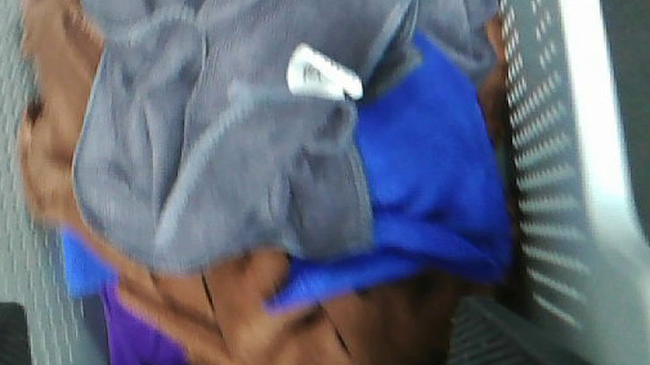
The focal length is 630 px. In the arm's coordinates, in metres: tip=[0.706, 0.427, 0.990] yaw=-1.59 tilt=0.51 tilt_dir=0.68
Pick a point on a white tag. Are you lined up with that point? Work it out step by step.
White tag: pixel (313, 75)
Where the gripper would land: (360, 256)
Gap right in the image ≈ -0.012 m
Gap up in the image ≈ 0.074 m
Image right, in the arm's axes = (cos(yaw), sin(yaw)) = (cos(-1.59), sin(-1.59)) = (-0.019, -1.000)
Image up, in the arm's axes = (-sin(yaw), cos(yaw)) = (1.000, -0.019)
Move = gap right × image right + gap up × image up = -0.012 × (-0.019, -1.000) + 0.074 × (1.000, -0.019) = (0.074, 0.011) m
Goal = tip + move = (0.706, 0.427) + (0.074, 0.011) = (0.780, 0.438) m
Distance to move = √(0.074² + 0.011²) = 0.075 m
Lined up (within 0.02 m)? 0.075 ≥ 0.02, so no
